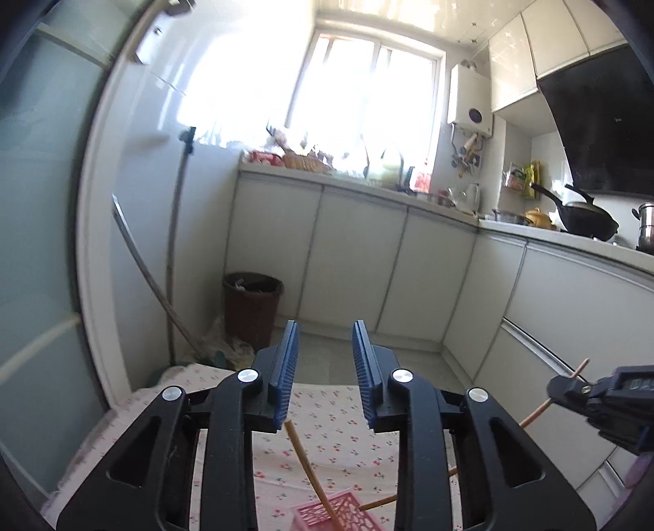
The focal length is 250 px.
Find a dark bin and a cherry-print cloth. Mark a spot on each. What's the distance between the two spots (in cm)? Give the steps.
Dark bin: at (253, 295), depth ≈ 89.2 cm
Cherry-print cloth: at (348, 456), depth ≈ 33.8 cm
Offset in the image plane ≈ 37.4 cm
Depth offset = 89.2 - 33.8 = 55.4 cm
Distance = sqrt(offset in the image plane^2 + depth offset^2) = sqrt(37.4^2 + 55.4^2) = 66.8 cm
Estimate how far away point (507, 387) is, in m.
0.676
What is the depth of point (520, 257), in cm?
77.9
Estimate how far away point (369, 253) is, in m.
1.150
